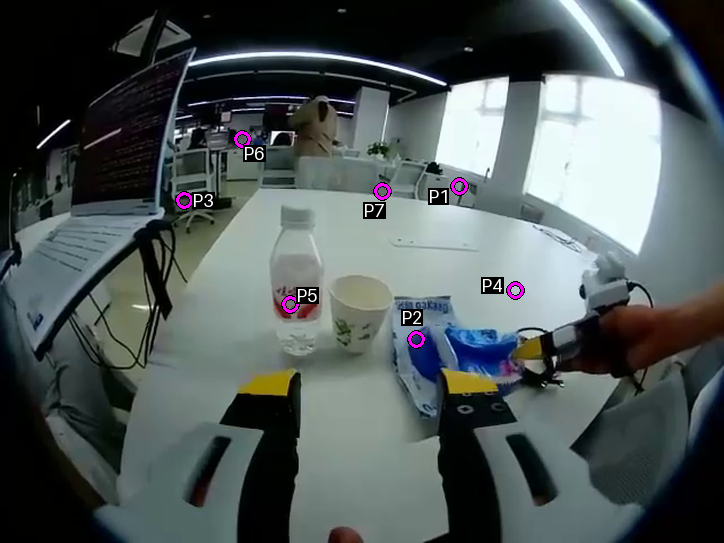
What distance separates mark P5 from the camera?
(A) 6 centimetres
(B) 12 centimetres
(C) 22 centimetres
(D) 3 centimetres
(C)
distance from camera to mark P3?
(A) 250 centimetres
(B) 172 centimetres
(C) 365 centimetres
(A)
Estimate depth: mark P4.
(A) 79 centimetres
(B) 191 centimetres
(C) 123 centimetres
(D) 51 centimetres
(D)
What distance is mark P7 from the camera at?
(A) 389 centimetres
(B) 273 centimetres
(B)
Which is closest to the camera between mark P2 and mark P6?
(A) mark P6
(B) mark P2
(B)
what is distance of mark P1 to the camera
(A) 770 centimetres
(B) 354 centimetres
(B)
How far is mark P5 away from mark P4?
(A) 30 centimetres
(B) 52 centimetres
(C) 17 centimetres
(B)
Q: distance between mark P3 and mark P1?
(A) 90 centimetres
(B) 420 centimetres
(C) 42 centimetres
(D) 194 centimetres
(B)
